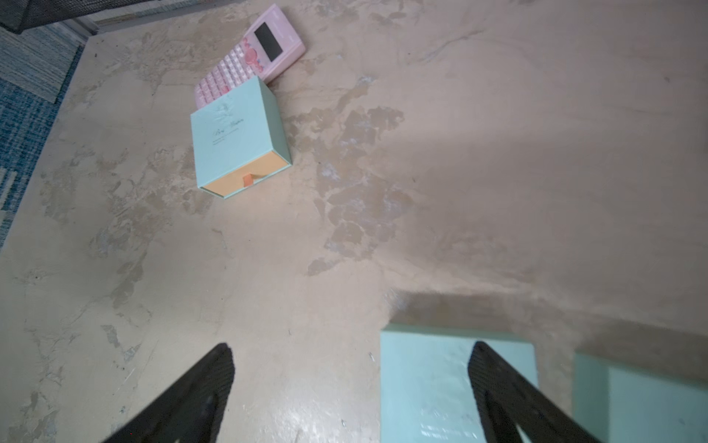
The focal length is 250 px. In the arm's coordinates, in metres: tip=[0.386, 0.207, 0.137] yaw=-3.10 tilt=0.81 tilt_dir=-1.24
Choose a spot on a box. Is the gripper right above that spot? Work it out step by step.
Box: pixel (242, 153)
Where the gripper would land: (386, 335)
Gap right in the image: about -0.141 m
Gap up in the image: about 0.156 m
Image right, in the arm's axes = (cos(yaw), sin(yaw)) = (cos(-3.10), sin(-3.10)) = (-0.999, -0.042)
Image up, in the arm's axes = (-sin(yaw), cos(yaw)) = (0.042, -0.999)
Move = gap right * image right + gap up * image up = -0.141 * (-0.999, -0.042) + 0.156 * (0.042, -0.999) = (0.147, -0.150) m
Target = tip + move = (0.386, 0.207) + (0.147, -0.150) = (0.533, 0.057) m
Length of the move = sqrt(0.147^2 + (-0.150)^2) = 0.210 m
Lined up (within 0.02 m)? 0.210 >= 0.02, so no
